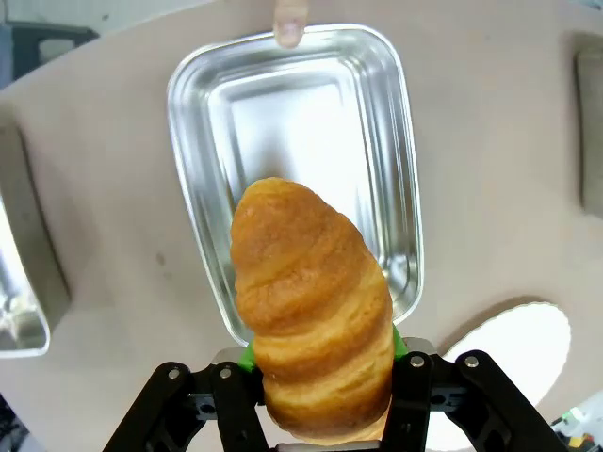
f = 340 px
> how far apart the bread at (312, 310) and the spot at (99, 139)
Just about 20.7cm.
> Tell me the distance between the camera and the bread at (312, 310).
That's 9.5cm.
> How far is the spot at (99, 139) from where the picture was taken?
Depth: 21.0cm.
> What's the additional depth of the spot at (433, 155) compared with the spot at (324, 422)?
Something like 13.9cm.
